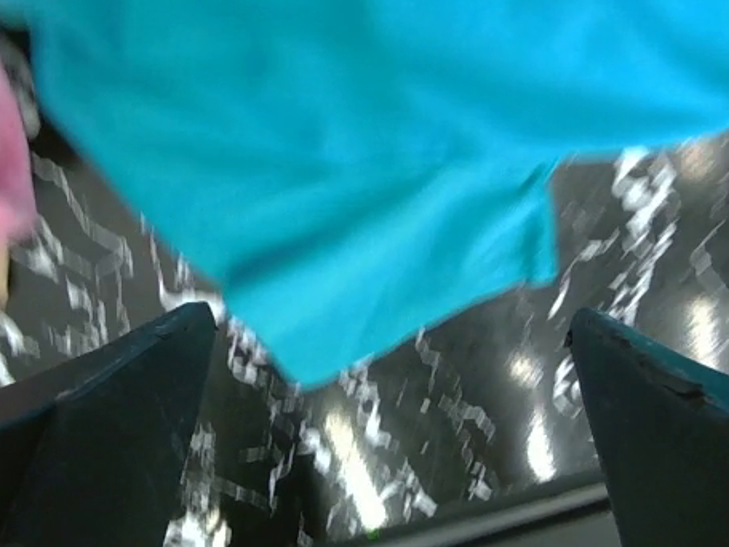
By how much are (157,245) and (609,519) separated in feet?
1.053

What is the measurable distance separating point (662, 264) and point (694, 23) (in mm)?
120

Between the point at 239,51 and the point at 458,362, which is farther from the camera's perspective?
the point at 458,362

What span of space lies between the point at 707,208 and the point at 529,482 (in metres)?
0.190

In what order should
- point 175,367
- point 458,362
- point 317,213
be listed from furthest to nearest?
1. point 458,362
2. point 317,213
3. point 175,367

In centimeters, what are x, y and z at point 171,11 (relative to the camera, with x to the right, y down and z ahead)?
(-7.1, -9.6, 22.8)

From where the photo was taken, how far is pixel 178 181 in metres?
0.267

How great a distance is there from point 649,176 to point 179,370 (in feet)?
0.793

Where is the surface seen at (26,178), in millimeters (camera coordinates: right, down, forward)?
(-127, -36, 239)

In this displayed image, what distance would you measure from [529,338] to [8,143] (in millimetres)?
250

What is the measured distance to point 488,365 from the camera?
331 mm

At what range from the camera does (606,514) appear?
0.395 metres

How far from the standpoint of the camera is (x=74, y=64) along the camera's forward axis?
0.236 m

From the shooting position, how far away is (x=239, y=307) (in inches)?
11.27

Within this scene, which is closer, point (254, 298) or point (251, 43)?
point (251, 43)

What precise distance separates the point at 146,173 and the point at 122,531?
0.616ft

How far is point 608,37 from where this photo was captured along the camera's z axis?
0.775 feet

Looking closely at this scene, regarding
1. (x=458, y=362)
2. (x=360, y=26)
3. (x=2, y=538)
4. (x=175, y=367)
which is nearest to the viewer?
(x=2, y=538)

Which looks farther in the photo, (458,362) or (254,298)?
(458,362)

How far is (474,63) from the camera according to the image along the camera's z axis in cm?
23.7

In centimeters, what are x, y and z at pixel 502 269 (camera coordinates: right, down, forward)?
(6.5, -0.2, 28.8)

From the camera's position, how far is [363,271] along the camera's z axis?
28.8 cm

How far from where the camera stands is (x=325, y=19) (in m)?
0.234
